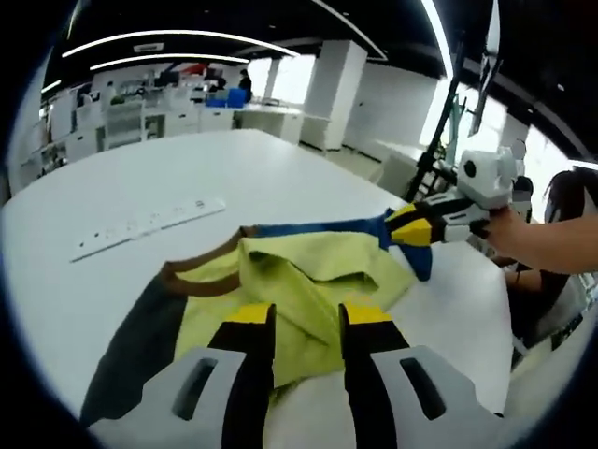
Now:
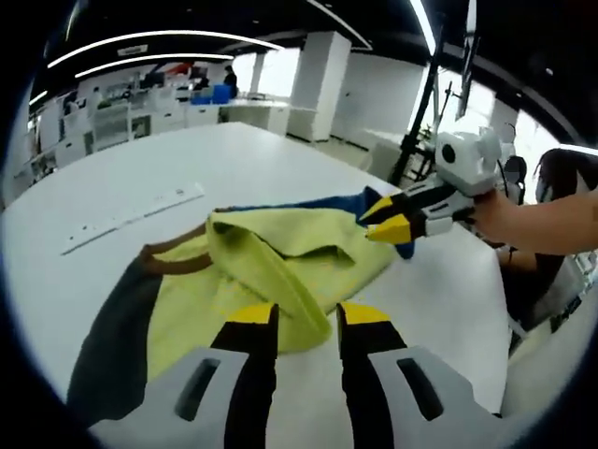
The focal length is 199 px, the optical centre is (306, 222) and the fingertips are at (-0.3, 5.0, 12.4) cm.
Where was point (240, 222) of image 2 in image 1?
[276, 250]
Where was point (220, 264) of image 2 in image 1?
[252, 290]
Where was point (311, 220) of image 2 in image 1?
[338, 243]
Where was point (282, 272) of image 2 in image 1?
[314, 299]
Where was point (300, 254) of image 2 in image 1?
[329, 279]
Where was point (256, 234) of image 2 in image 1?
[292, 262]
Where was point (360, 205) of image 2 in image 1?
[382, 227]
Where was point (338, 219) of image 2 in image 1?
[364, 244]
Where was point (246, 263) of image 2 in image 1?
[280, 291]
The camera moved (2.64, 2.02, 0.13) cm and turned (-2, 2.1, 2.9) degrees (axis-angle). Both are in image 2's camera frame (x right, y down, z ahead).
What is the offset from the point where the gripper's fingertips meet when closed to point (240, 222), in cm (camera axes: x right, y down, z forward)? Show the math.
Same point in image 1: (276, 250)
Lens distortion: too large to triangulate
Depth by eye ≈ 17.5 cm
Right of the camera ≈ -6.1 cm
Down from the camera ≈ 0.0 cm
From the fingertips = (right, down, depth) − fingertips = (-6.1, 0.0, 17.5) − (-0.3, 5.0, 12.4) = (-5.8, -5.0, 5.1) cm
Is that point where the fingertips would close? no
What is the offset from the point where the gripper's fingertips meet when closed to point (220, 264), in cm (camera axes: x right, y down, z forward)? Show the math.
Same point in image 1: (252, 290)
Lens distortion: too large to triangulate
Depth by eye ≈ 16.7 cm
Right of the camera ≈ -7.9 cm
Down from the camera ≈ 3.9 cm
From the fingertips = (right, down, depth) − fingertips = (-7.9, 3.9, 16.7) − (-0.3, 5.0, 12.4) = (-7.6, -1.1, 4.3) cm
Is that point where the fingertips would close? no
